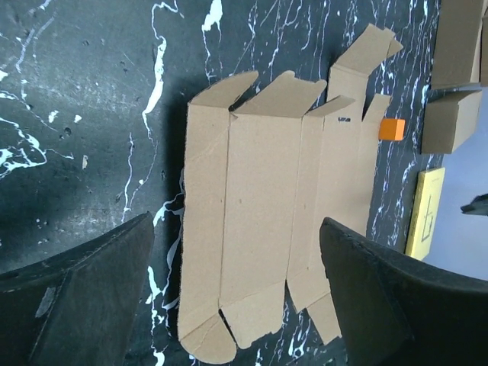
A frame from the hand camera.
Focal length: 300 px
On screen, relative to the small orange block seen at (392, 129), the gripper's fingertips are lower.
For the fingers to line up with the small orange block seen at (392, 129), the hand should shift 21 centimetres to the right.
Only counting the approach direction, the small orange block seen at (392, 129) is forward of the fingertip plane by 24 centimetres.
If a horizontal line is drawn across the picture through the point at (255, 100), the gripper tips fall below it.
